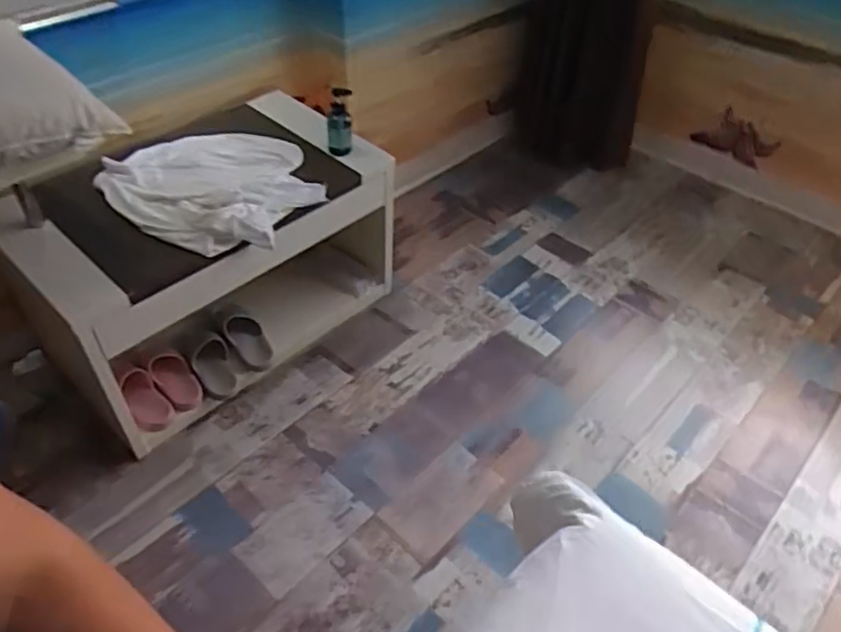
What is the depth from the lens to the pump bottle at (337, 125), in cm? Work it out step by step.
Edge pixels: (339, 87), (339, 156)
True size across the line of sight ≈ 16.4 cm
Apparent size = 156 - 87 = 69 px
Focal length ≈ 650 px
Depth = focal length × true size / apparent size = 650 × 16.4 / 69 = 154.5 cm
